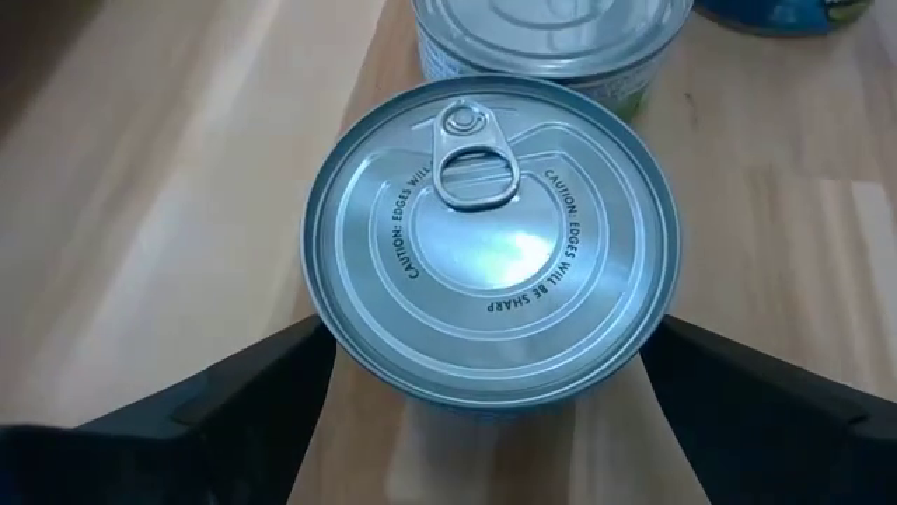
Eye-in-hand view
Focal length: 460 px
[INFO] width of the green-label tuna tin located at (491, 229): 3 in
